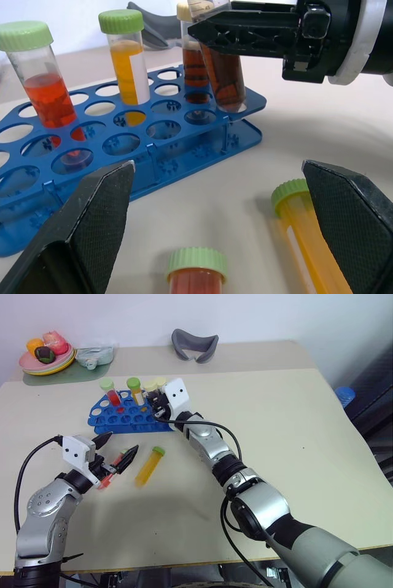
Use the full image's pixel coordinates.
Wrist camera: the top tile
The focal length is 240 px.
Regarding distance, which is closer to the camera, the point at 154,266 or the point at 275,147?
the point at 154,266

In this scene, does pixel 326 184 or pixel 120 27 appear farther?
pixel 120 27

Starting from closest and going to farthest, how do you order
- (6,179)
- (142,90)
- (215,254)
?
(215,254), (6,179), (142,90)

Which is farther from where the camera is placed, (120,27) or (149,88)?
(149,88)

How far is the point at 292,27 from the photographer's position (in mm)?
135

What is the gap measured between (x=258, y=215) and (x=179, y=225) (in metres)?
0.06

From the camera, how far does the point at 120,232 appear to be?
0.264 ft

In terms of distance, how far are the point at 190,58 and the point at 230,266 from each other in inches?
7.42

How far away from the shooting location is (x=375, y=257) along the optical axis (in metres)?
0.06

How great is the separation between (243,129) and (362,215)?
0.20 m

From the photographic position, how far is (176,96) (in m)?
0.24

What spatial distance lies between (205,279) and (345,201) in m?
0.08

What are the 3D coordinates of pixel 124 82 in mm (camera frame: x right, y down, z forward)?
(-66, -59, 220)

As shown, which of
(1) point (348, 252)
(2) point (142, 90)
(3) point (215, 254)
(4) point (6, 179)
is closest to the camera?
(1) point (348, 252)

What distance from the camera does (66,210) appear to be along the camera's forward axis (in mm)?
62

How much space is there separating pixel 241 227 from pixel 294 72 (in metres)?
0.11

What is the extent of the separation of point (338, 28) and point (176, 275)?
0.535 ft

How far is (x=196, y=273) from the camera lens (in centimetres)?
12.6

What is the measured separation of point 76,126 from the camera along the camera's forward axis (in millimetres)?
206

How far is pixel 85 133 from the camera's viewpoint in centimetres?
22.0

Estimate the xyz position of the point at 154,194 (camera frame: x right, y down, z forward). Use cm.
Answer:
(-3.4, 3.8, 19.5)

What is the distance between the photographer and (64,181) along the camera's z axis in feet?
0.51

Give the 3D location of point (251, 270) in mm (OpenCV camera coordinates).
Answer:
(32, 74, 145)
